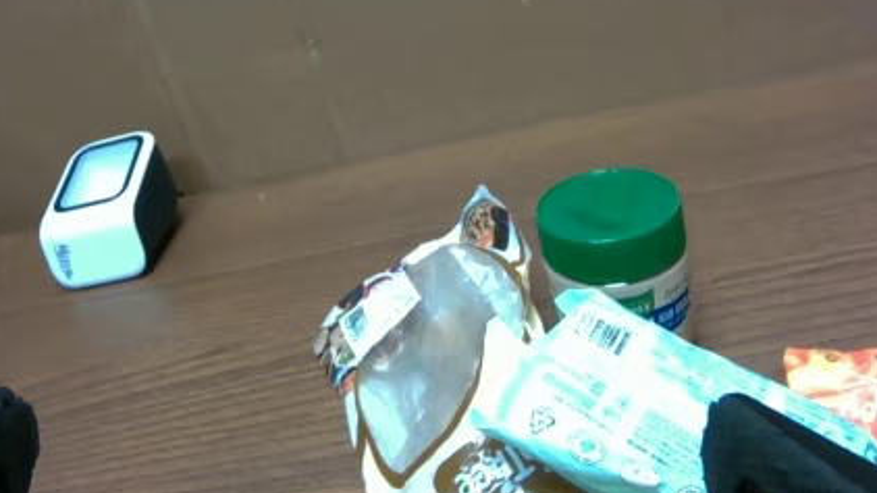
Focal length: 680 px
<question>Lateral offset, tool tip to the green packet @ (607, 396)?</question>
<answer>right by 0.082 metres</answer>
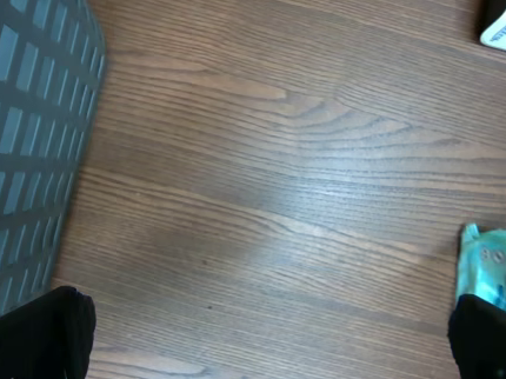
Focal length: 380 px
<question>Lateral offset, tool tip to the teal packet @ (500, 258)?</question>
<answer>right by 0.227 metres</answer>
